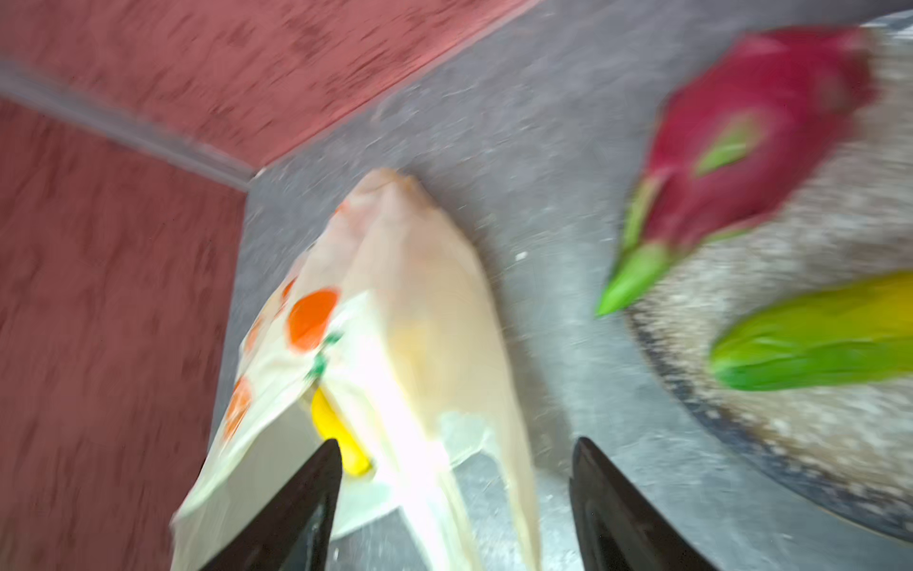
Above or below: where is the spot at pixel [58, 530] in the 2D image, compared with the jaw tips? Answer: below
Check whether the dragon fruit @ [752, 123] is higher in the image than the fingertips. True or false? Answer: true
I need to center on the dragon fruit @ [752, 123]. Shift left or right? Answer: right
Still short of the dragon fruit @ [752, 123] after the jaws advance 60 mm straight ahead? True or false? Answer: true
